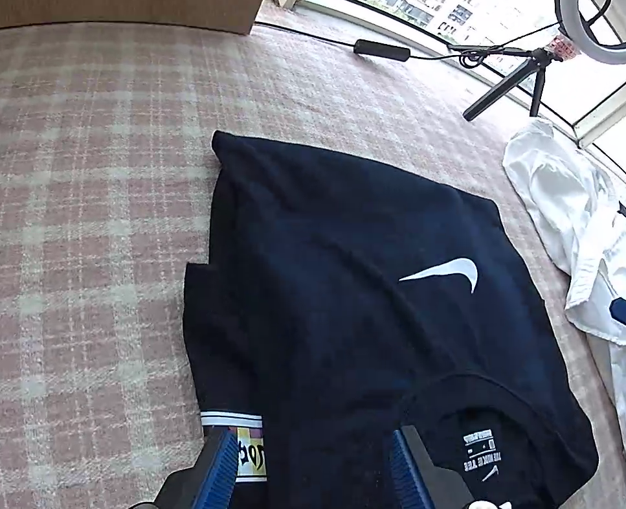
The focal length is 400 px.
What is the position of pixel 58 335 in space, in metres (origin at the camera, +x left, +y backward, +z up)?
(0.123, -0.160, -0.034)

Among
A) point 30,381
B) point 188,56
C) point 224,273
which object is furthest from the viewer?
point 188,56

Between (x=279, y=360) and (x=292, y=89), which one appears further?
(x=292, y=89)

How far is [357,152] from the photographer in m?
0.336

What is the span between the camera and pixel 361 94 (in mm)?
402

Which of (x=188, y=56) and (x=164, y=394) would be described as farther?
(x=188, y=56)

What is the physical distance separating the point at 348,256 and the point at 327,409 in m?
0.097

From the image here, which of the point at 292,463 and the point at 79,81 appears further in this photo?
the point at 79,81

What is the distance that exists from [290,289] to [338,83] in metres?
0.275

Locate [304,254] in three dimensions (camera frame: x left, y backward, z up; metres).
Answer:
(0.005, -0.234, 0.000)

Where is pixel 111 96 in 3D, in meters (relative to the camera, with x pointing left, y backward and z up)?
(0.144, -0.248, 0.121)

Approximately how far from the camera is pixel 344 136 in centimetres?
34.0

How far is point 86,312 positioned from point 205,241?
0.080 m

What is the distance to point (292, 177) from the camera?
0.870 feet

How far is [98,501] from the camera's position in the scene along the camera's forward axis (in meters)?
0.129

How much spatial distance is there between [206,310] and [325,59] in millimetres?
340

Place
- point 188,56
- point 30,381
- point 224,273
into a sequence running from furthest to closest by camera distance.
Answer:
point 188,56, point 224,273, point 30,381

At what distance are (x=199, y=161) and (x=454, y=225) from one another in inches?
8.24

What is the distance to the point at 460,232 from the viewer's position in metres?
0.324

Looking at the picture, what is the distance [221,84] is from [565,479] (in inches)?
16.84

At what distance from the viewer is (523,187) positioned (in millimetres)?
455

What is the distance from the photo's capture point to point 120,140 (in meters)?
0.233

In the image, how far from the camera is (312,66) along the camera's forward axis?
1.276 feet
